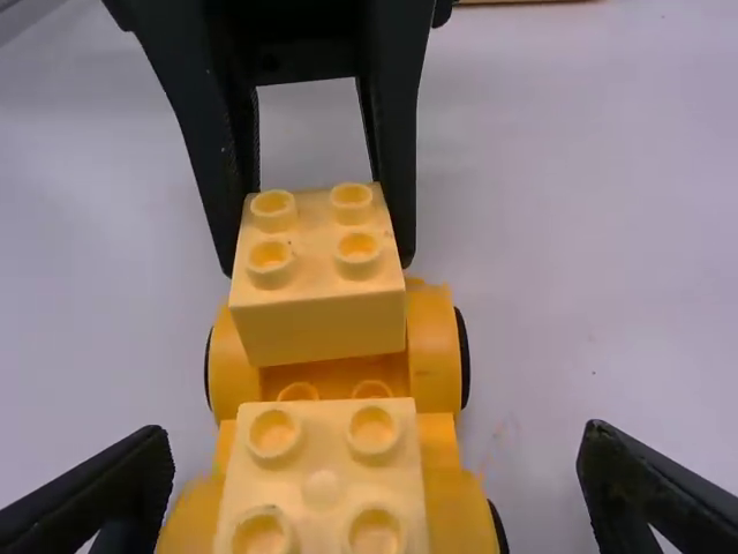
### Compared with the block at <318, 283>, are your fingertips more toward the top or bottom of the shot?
bottom

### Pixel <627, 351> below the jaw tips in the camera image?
no

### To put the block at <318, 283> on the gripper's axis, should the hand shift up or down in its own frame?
up

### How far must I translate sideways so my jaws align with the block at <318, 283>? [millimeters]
10mm to the left

